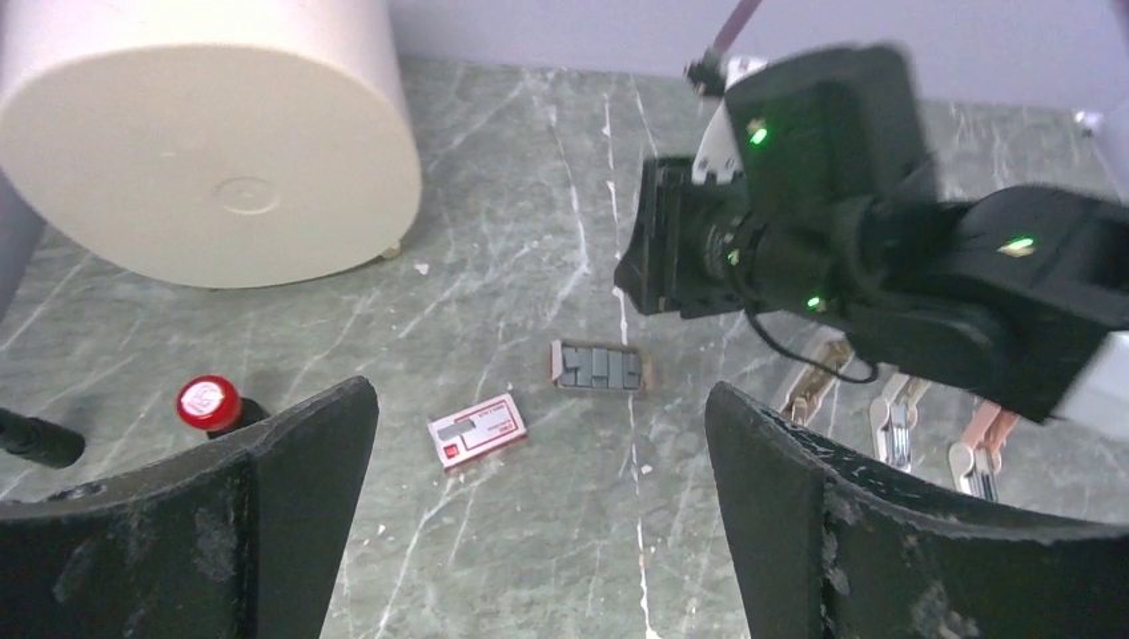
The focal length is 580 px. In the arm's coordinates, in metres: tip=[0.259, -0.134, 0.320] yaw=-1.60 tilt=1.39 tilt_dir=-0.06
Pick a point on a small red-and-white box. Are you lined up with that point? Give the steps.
Small red-and-white box: pixel (483, 426)
Spot straight below the gripper: (496, 546)
Gap right in the image: about -0.015 m
Gap up in the image: about 0.085 m
Image right, in the arm's axes = (cos(yaw), sin(yaw)) = (cos(-1.60), sin(-1.60)) = (-0.029, -1.000)
Image up, in the arm's axes = (-sin(yaw), cos(yaw)) = (1.000, -0.029)
Move = gap right * image right + gap up * image up = -0.015 * (-0.029, -1.000) + 0.085 * (1.000, -0.029) = (0.085, 0.013) m
Goal = tip + move = (0.259, -0.134) + (0.085, 0.013) = (0.344, -0.121) m
Length of the move = sqrt(0.085^2 + 0.013^2) = 0.086 m
Lined up (within 0.02 m)? 0.086 >= 0.02, so no
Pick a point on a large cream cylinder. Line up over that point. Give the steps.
Large cream cylinder: pixel (209, 143)
Spot straight below the gripper: (496, 546)
Gap right in the image: about -0.185 m
Gap up in the image: about 0.192 m
Image right, in the arm's axes = (cos(yaw), sin(yaw)) = (cos(-1.60), sin(-1.60)) = (-0.029, -1.000)
Image up, in the arm's axes = (-sin(yaw), cos(yaw)) = (1.000, -0.029)
Move = gap right * image right + gap up * image up = -0.185 * (-0.029, -1.000) + 0.192 * (1.000, -0.029) = (0.197, 0.179) m
Goal = tip + move = (0.259, -0.134) + (0.197, 0.179) = (0.456, 0.045) m
Length of the move = sqrt(0.197^2 + 0.179^2) = 0.266 m
Lined up to begin with (within 0.02 m)? 0.266 >= 0.02, so no
